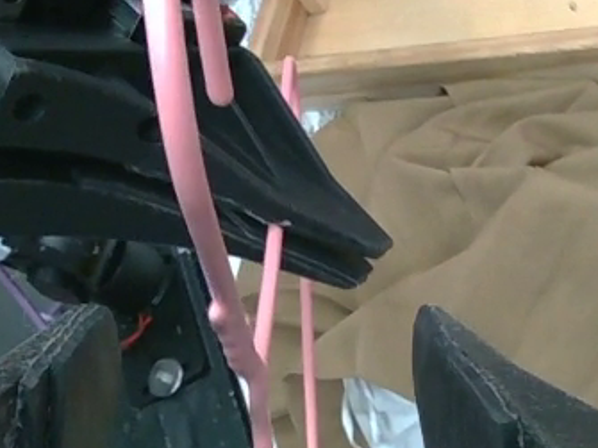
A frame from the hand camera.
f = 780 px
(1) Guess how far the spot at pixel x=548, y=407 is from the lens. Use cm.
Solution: 9 cm
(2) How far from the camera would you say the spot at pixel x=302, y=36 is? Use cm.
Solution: 66 cm
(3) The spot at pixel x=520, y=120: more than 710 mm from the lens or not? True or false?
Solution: false
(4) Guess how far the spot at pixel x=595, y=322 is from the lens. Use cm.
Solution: 39 cm
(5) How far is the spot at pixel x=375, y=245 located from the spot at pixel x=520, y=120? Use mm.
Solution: 310 mm
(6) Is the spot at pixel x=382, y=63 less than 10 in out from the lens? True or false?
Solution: false
